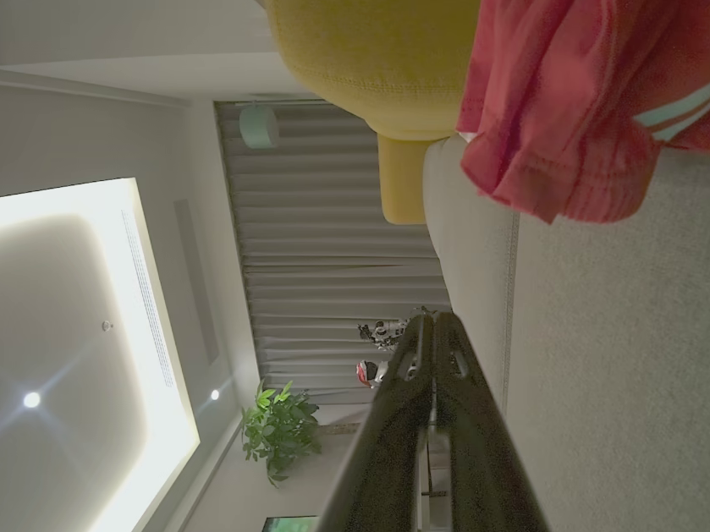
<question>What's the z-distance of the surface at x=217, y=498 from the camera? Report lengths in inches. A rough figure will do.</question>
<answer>137 in</answer>
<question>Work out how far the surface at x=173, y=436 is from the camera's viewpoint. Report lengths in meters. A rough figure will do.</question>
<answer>3.67 m</answer>
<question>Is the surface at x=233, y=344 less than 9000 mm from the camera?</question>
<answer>yep</answer>
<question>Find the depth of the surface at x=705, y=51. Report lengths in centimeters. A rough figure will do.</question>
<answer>10 cm</answer>
